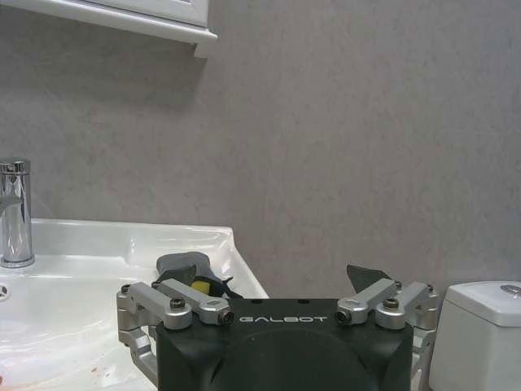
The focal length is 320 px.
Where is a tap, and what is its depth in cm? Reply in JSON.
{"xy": [14, 214], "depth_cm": 54.8}
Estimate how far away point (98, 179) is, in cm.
65.7
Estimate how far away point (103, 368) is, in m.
0.472
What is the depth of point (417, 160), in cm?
87.2
